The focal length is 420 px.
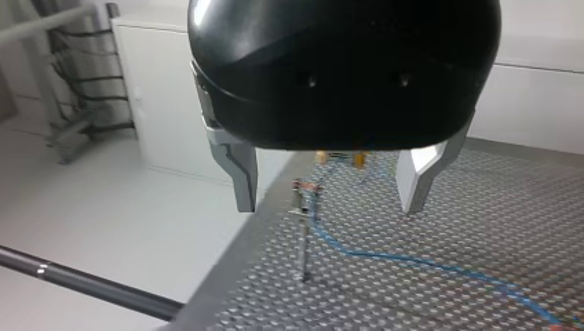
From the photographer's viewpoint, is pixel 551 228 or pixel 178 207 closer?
pixel 551 228

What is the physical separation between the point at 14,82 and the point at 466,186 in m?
2.56

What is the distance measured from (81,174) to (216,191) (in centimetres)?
67.9

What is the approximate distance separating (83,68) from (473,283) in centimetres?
207.2

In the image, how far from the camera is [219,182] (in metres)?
1.94

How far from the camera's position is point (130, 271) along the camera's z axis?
1521 millimetres

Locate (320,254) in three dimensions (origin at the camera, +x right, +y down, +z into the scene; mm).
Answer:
(36, 117, 643)

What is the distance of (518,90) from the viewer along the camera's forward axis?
123.2cm

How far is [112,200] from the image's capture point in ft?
6.07

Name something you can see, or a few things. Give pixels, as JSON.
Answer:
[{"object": "clip", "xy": [303, 189]}, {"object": "cable", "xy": [413, 261]}]

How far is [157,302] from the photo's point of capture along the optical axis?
0.60 metres

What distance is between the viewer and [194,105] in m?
1.73

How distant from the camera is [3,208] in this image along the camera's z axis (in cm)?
180.2

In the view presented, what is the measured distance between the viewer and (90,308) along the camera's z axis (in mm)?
1400

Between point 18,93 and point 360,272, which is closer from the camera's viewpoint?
point 360,272

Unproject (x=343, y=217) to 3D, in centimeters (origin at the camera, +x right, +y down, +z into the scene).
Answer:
(8.0, 6.6, 71.6)

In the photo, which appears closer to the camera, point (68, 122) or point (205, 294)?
point (205, 294)

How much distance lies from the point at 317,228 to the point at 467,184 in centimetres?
31.6
